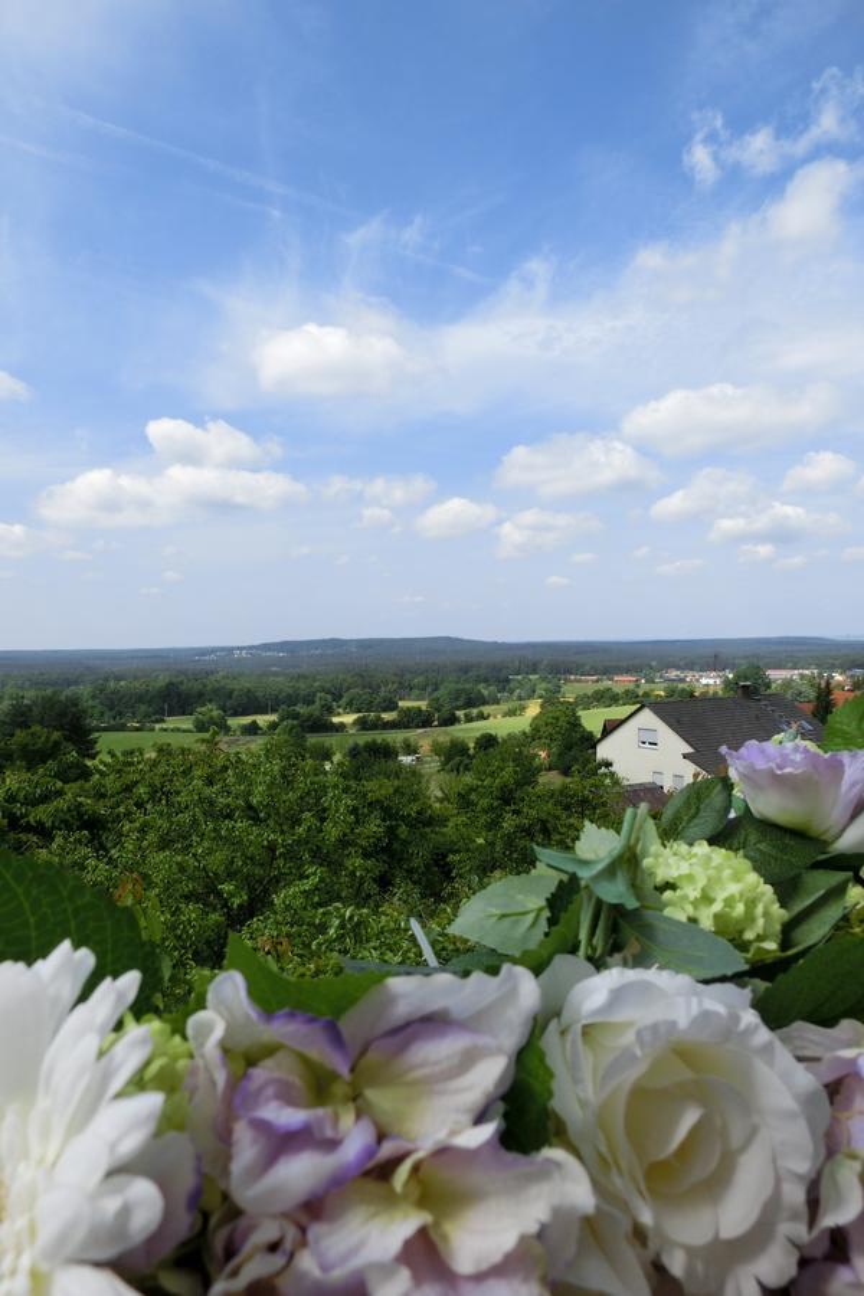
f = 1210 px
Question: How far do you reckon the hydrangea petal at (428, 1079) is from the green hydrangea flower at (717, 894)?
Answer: About 10.1 centimeters apart.

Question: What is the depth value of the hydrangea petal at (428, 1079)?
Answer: It's 35.1 centimeters away.

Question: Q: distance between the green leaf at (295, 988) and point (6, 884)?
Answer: Roughly 9.1 centimeters.

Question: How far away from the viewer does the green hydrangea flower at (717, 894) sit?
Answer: 36.2 centimeters from the camera.

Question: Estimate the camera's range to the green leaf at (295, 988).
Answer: It's about 35.3 centimeters away.

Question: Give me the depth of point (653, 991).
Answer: Roughly 35.4 centimeters.

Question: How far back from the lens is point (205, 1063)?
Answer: I'd estimate 35.1 centimeters.

